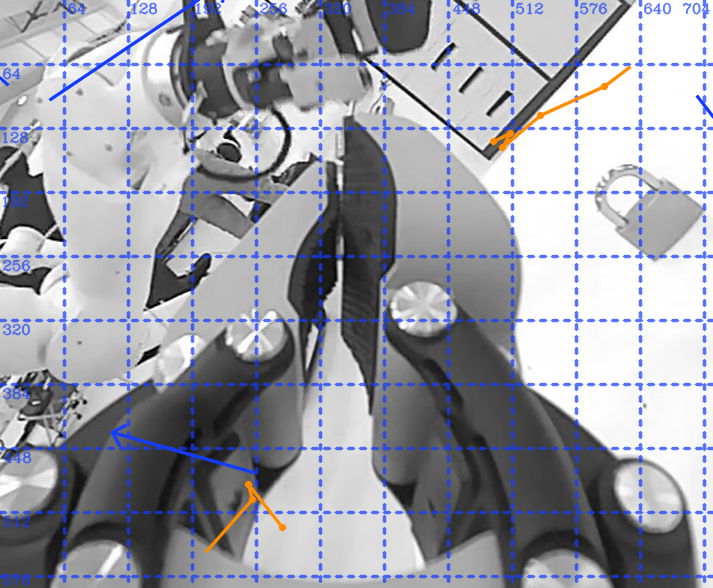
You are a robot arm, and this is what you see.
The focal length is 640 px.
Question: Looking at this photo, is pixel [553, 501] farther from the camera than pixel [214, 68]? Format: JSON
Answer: {"result": false}

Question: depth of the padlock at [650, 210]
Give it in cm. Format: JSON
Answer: {"result_cm": 39.6}

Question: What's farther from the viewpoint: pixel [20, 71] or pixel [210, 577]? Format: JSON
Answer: {"result": "pixel [20, 71]"}

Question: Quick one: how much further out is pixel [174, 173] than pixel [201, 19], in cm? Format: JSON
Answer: {"result_cm": 10.7}

